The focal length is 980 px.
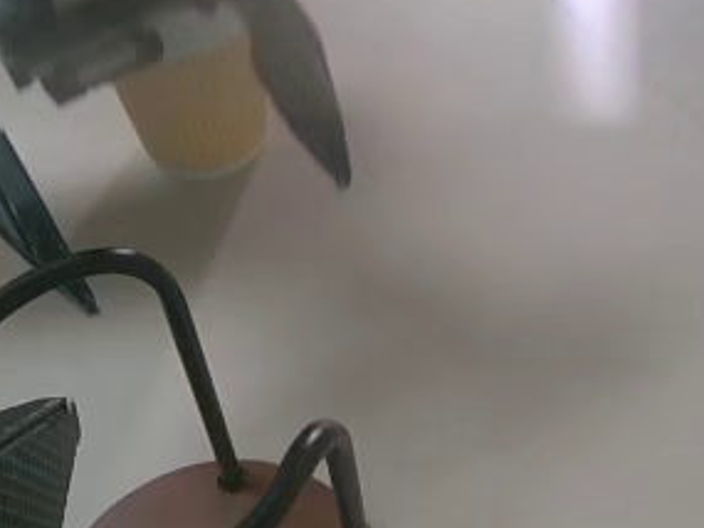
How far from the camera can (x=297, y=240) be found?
373 millimetres

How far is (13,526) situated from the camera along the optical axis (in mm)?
83

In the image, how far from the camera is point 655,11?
447 millimetres

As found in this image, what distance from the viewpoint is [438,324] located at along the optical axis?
342mm

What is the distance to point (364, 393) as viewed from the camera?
0.325 meters

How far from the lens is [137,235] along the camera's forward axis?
38.0cm

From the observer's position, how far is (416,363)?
0.332 metres

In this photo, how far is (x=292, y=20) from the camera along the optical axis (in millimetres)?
267

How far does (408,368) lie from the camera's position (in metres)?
0.331
